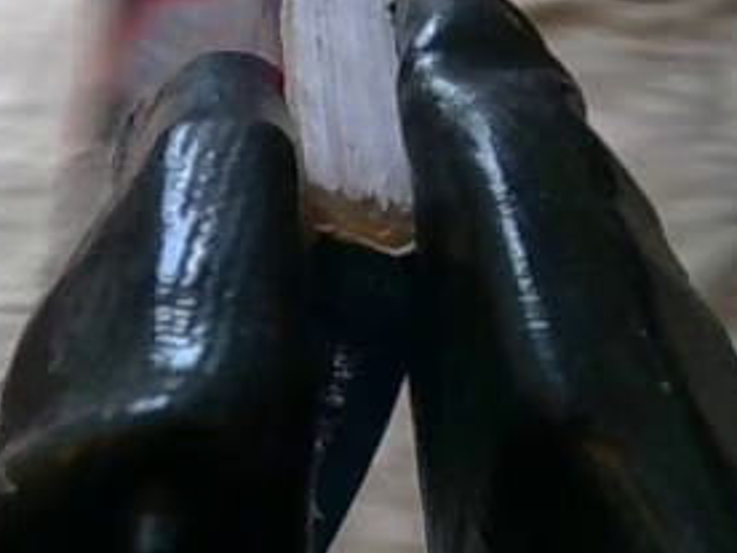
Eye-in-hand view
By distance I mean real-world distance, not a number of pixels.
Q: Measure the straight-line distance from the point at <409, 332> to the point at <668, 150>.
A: 57.2 cm.
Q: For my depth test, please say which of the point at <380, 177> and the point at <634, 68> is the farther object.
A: The point at <634, 68>.
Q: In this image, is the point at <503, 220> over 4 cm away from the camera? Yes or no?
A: Yes.
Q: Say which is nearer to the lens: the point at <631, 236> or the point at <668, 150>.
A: The point at <631, 236>.
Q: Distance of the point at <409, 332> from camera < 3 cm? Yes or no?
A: No.
